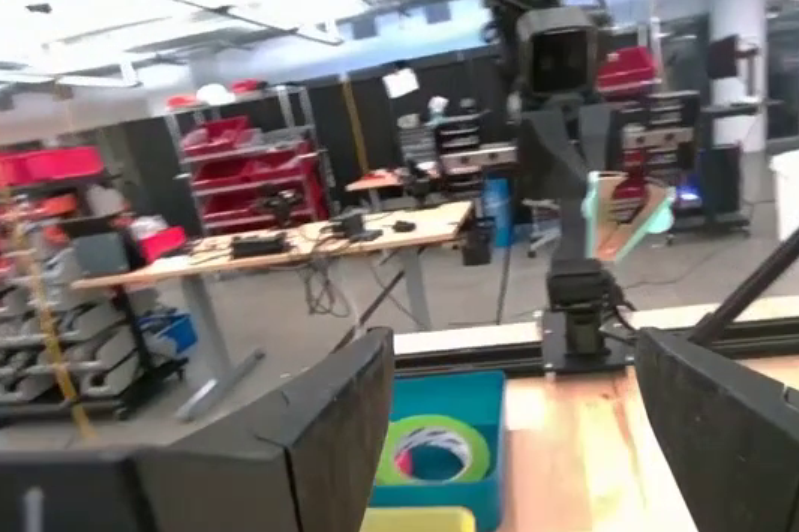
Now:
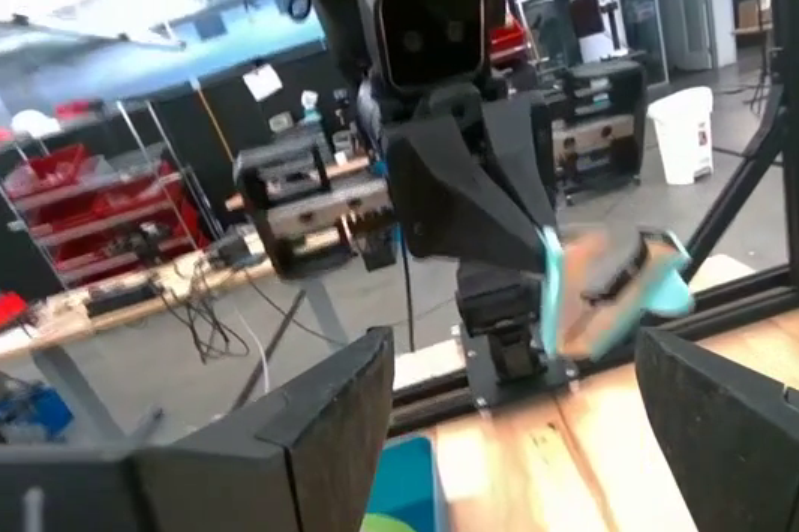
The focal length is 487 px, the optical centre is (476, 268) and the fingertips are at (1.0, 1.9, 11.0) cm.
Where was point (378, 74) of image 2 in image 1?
[524, 82]
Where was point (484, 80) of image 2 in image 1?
[589, 93]
